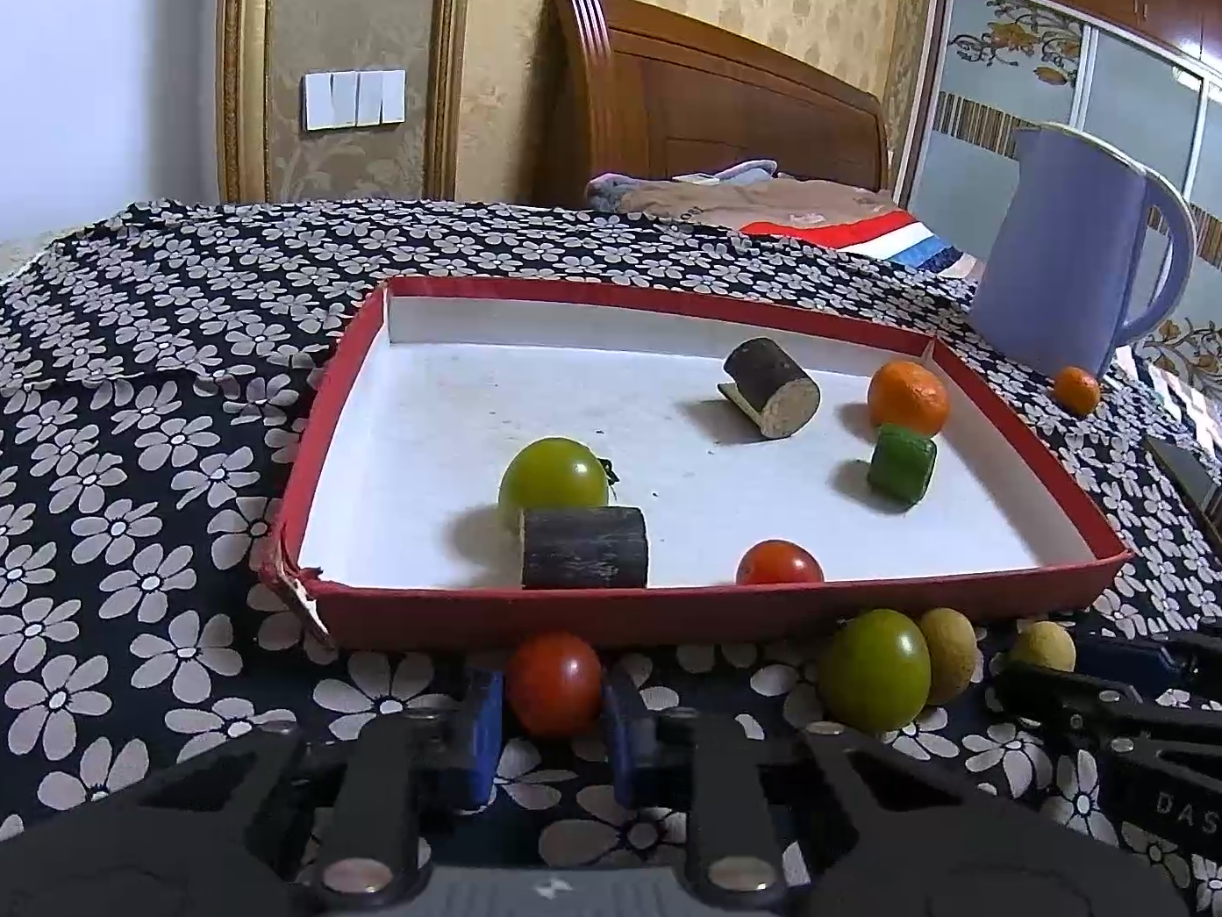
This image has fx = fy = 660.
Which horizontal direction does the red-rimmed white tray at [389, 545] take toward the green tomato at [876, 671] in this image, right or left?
right

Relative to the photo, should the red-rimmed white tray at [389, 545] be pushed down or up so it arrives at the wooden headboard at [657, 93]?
up

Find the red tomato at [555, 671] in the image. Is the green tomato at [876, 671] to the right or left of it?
right

